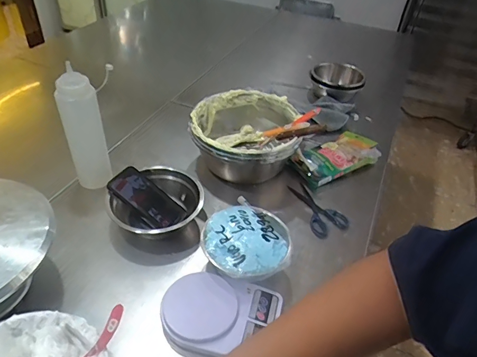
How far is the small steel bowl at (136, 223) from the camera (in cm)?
81.0
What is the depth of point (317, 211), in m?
0.89
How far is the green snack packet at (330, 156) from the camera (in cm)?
99.6
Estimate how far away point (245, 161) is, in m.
0.90
